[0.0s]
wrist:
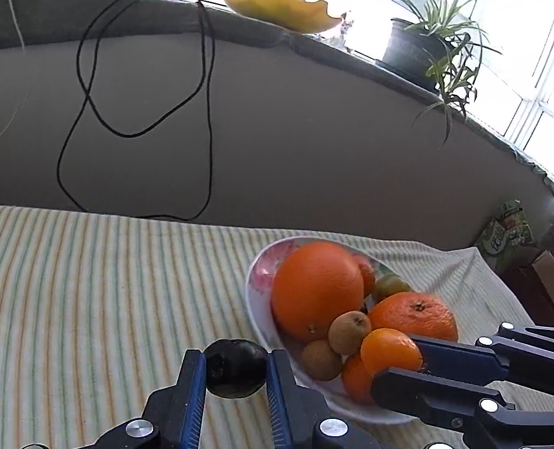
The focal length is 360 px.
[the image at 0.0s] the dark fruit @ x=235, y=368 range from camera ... 11.7 centimetres.
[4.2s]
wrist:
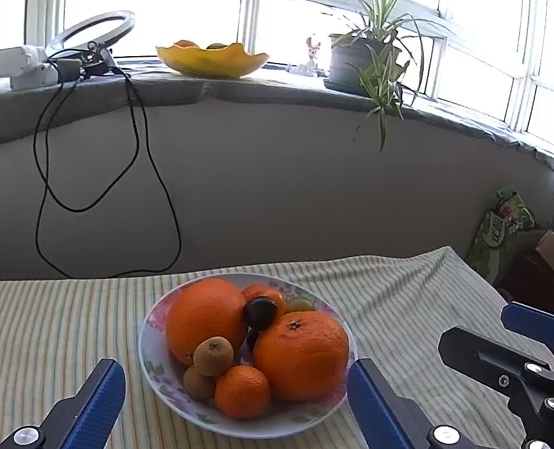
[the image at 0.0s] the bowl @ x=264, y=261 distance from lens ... 26.9 centimetres.
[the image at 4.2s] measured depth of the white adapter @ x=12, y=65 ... 40.2 centimetres.
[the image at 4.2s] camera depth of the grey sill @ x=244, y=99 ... 52.7 centimetres.
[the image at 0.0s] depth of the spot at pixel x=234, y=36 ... 42.5 centimetres.
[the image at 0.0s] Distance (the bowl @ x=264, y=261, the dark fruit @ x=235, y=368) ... 15.4 centimetres.
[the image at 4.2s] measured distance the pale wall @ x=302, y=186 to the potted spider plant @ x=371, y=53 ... 26.4 centimetres.
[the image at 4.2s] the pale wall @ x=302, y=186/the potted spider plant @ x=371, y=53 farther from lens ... The pale wall.
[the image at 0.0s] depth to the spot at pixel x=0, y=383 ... 14.1 centimetres.
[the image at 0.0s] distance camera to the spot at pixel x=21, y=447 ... 11.9 centimetres.
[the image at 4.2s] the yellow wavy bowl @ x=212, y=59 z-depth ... 50.2 centimetres.
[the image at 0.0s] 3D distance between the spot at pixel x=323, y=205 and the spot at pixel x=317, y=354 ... 46.8 centimetres.
